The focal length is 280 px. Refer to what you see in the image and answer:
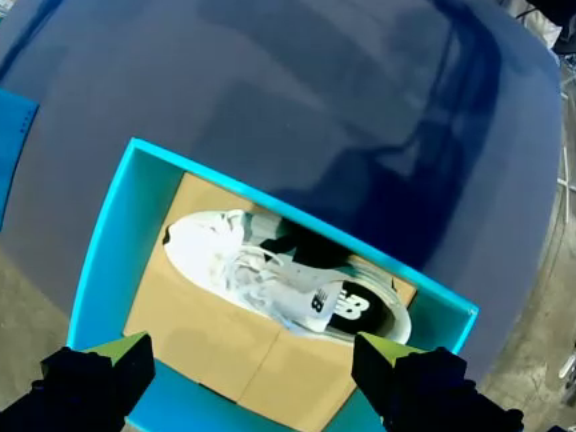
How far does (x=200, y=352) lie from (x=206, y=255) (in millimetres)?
174

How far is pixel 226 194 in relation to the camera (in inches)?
14.28

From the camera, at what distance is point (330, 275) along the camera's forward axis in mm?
260

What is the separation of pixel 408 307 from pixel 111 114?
0.544 meters

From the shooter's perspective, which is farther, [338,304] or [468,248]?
[468,248]

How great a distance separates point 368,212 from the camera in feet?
1.184

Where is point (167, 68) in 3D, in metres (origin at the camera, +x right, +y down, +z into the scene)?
(-0.184, -0.239, 0.375)

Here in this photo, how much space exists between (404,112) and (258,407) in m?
0.482

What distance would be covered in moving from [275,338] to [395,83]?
0.402 metres

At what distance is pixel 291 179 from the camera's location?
0.365 meters

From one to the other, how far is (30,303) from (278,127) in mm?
1956

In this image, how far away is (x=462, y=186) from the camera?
359 millimetres

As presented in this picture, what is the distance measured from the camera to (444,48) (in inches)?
14.38

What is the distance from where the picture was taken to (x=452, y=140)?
0.361 meters

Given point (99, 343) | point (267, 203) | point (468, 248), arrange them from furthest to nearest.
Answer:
point (468, 248)
point (99, 343)
point (267, 203)

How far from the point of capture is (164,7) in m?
0.380

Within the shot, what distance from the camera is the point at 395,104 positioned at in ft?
1.196

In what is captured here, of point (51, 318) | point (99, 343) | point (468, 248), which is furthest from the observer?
point (51, 318)

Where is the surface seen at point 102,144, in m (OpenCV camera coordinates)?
(-0.297, -0.121, 0.374)

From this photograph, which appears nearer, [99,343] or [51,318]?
[99,343]

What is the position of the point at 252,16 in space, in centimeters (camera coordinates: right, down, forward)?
(-4.7, -32.6, 37.4)

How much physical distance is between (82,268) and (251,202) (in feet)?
1.017

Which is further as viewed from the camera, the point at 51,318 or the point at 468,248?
the point at 51,318
